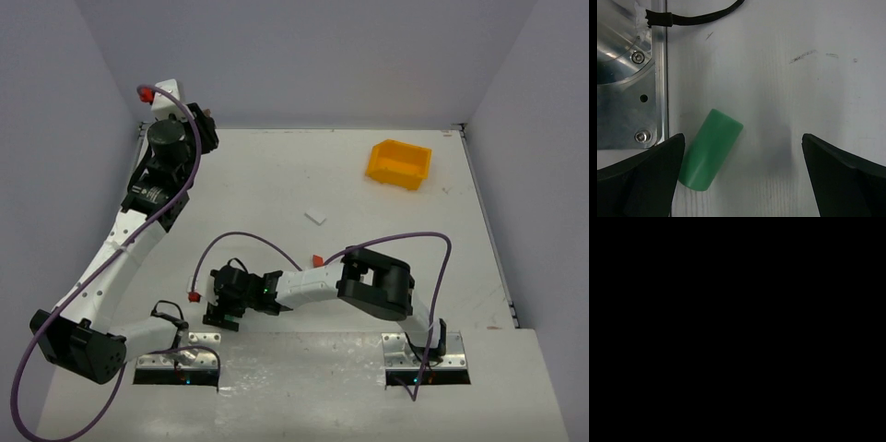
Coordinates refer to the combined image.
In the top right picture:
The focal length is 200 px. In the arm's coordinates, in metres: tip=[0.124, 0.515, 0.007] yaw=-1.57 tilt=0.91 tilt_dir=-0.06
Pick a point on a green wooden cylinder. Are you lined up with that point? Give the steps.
Green wooden cylinder: at (710, 149)
Going straight down, the gripper lands at: (743, 130)
Gap right in the picture ≈ -0.025 m
Gap up in the picture ≈ -0.012 m
Picture right, in the arm's axes = (cos(yaw), sin(yaw)) = (cos(-1.57), sin(-1.57)) = (0.001, -1.000)
Picture up, in the arm's axes = (-sin(yaw), cos(yaw)) = (1.000, 0.001)
Move = gap right × picture right + gap up × picture up = -0.025 × (0.001, -1.000) + (-0.012) × (1.000, 0.001) = (-0.012, 0.025) m
Goal = tip + move = (0.124, 0.515) + (-0.012, 0.025) = (0.112, 0.540) m
Length of the move = √((-0.012)² + 0.025²) = 0.028 m
Lined up (within 0.02 m)? 0.028 ≥ 0.02, so no
